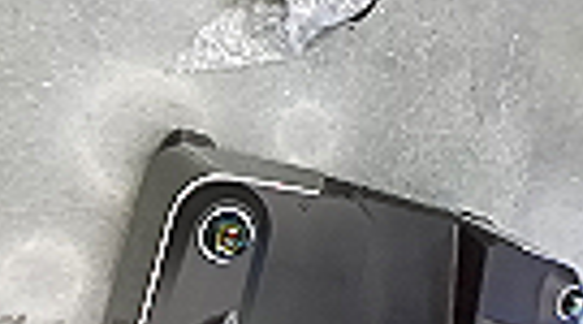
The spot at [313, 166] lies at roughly 732 millimeters from the camera.
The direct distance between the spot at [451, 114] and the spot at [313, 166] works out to 354 millimeters.
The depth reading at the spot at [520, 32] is 908 millimeters.
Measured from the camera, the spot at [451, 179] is 884 millimeters away.
